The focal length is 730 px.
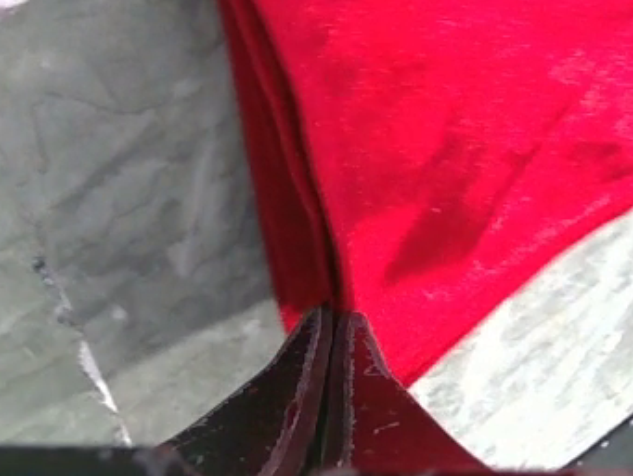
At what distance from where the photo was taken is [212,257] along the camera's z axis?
144 mm

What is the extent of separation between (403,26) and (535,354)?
0.145 meters

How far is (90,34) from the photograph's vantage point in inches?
4.29

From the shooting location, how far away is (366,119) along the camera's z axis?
14.3 cm

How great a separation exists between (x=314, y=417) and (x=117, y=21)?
65mm

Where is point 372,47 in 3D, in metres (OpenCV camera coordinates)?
(0.011, -0.036, 0.136)

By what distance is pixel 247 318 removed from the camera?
158 millimetres

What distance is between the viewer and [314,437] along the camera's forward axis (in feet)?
0.268

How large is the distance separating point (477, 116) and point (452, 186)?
1.7 cm

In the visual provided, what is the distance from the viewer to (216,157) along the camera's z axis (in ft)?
0.434

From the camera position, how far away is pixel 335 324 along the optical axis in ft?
0.426

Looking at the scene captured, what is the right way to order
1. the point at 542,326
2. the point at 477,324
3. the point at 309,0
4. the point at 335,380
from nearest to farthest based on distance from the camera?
the point at 335,380, the point at 309,0, the point at 477,324, the point at 542,326

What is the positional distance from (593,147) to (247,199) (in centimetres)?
9.9

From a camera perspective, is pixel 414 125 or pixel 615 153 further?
pixel 615 153

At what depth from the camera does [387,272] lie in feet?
0.544

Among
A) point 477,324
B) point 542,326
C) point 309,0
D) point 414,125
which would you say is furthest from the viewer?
point 542,326

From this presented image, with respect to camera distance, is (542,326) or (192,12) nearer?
(192,12)

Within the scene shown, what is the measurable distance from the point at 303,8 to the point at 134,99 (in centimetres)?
3.2

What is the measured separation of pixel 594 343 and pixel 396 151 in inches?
6.14

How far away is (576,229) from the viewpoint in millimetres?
204

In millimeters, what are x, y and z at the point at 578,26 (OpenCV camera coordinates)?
(60, -49, 163)

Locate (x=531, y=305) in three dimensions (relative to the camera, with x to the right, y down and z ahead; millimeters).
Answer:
(68, 21, 224)

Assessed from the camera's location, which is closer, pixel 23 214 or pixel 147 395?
pixel 23 214
